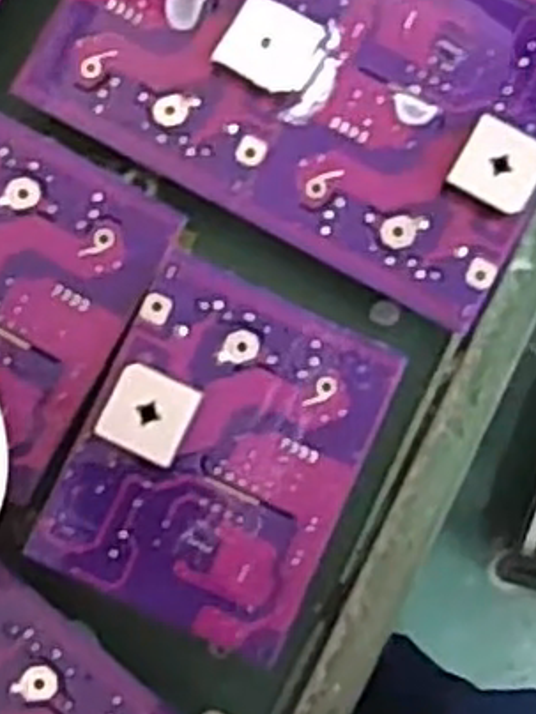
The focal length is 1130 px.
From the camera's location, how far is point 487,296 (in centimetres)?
43.8

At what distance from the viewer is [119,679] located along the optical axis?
0.41 metres

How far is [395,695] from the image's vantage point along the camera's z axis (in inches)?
48.30

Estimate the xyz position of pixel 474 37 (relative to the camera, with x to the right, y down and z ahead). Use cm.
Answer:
(8.0, -12.5, 44.4)

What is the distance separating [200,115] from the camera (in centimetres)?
43.7

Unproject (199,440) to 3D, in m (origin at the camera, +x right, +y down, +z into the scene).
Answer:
(-0.026, 0.031, 0.420)

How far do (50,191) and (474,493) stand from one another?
3.784 ft

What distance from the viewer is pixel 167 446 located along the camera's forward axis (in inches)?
16.13

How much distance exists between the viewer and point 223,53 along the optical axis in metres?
0.43

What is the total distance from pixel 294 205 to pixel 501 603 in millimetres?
1149

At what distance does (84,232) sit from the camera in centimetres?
43.3

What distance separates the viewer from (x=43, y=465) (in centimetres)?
42.2

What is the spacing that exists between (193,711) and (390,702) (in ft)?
2.77

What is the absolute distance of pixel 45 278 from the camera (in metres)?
0.43

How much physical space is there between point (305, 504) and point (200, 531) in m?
0.04

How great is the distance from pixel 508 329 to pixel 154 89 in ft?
0.55

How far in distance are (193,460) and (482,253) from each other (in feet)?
0.45

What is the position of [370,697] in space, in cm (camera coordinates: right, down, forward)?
(10.9, 36.4, 122.5)
